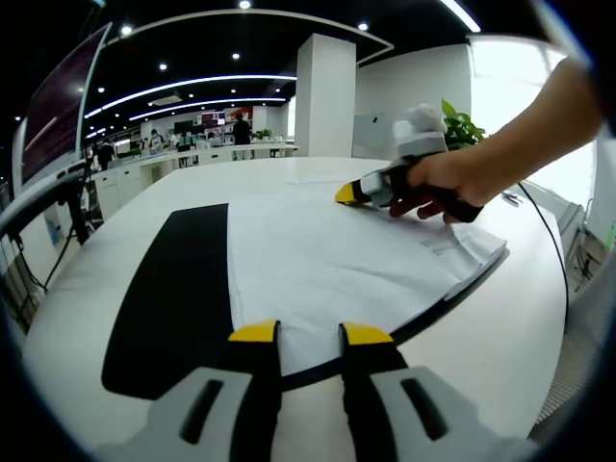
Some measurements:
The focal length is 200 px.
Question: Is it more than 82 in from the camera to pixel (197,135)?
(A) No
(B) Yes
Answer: B

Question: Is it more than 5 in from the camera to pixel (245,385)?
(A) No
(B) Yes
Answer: A

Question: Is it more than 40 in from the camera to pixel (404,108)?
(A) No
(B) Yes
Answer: B

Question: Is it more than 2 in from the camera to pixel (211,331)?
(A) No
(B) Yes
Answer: B

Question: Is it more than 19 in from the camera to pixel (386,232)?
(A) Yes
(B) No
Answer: B

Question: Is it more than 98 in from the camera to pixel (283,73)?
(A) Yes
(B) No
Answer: A

